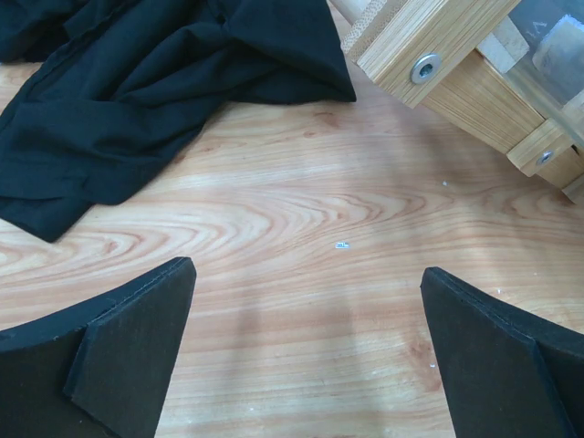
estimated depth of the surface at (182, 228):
260mm.
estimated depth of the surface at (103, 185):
267mm.
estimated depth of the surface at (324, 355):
209mm.
